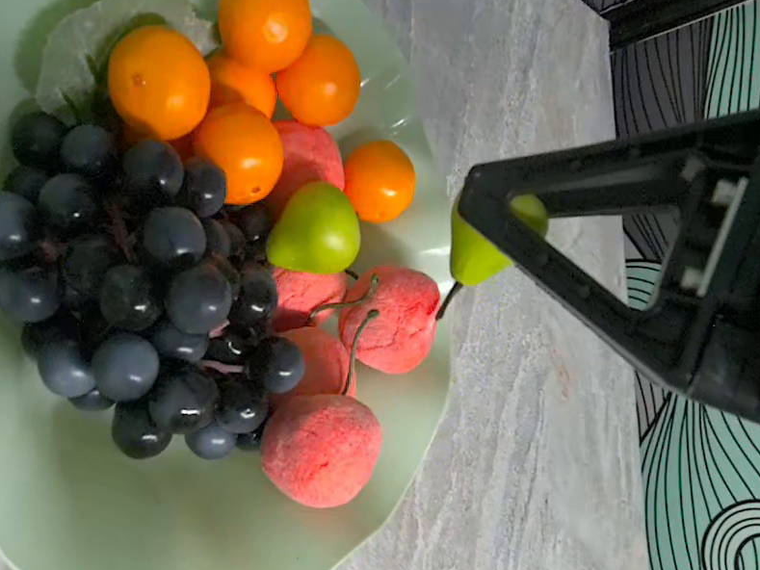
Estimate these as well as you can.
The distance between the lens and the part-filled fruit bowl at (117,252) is 189mm.
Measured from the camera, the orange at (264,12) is 219mm away.
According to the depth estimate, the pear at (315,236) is 234mm from the camera.
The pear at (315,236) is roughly 30mm across.
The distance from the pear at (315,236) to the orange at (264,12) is 73mm.
